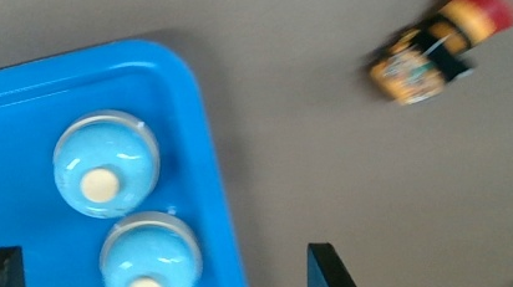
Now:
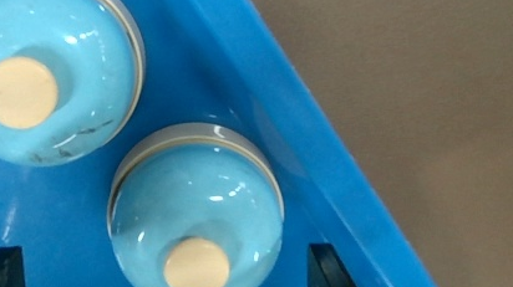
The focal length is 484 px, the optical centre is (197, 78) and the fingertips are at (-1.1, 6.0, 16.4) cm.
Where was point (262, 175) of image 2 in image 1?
[192, 255]
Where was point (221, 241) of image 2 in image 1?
[161, 283]
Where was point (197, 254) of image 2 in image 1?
[147, 286]
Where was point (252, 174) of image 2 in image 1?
[187, 253]
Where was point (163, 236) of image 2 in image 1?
[133, 272]
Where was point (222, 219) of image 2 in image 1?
[166, 272]
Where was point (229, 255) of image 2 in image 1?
out of view
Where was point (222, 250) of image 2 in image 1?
out of view
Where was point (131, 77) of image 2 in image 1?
[149, 187]
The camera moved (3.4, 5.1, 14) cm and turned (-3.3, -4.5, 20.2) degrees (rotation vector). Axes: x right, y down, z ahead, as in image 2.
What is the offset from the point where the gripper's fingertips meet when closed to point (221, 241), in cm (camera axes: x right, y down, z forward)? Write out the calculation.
In image 1: (161, 283)
Lens distortion: small
With the camera's turn undone = (161, 283) rotated by (3.3, 4.5, -20.2) degrees = (265, 245)
Shift in x = 265 - 221 = 44 px
Pixels from centre = 265 - 197 = 68 px
Depth = (focal length · move right - pixels from centre · move ahead) / shift = (484 · 3.4 - 68 · 14) / 44 = (1645.6 - 952) / 44 = 693.6 / 44 = 15.8 cm
Right of the camera = (x - centre x) · depth / focal length = (221 - 197) · 15.8 / 484 = 0.8 cm
Down from the camera = (y - centre y) · depth / focal length = (241 - 78) · 15.8 / 484 = 5.3 cm
From the fingertips = (right, down, depth) - fingertips = (0.8, 5.3, 15.8) - (-1.1, 6.0, 16.4) = (1.9, -0.7, -0.6) cm
Between the fingers? yes
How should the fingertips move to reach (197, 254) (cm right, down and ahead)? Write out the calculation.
In image 1: (147, 286)
Lens distortion: small
With the camera's turn undone = (147, 286) rotated by (3.3, 4.5, -20.2) degrees = (253, 252)
Shift in x = 253 - 197 = 56 px
Pixels from centre = 253 - 197 = 56 px
Depth = (focal length · move right - pixels from centre · move ahead) / shift = (484 · 3.4 - 56 · 14) / 56 = (1645.6 - 784) / 56 = 861.6 / 56 = 15.4 cm
Right of the camera = (x - centre x) · depth / focal length = (197 - 197) · 15.4 / 484 = 0.0 cm
Down from the camera = (y - centre y) · depth / focal length = (254 - 78) · 15.4 / 484 = 5.6 cm
From the fingertips = (right, down, depth) - fingertips = (0.0, 5.6, 15.4) - (-1.1, 6.0, 16.4) = (1.1, -0.4, -1.0) cm
Between the fingers? yes
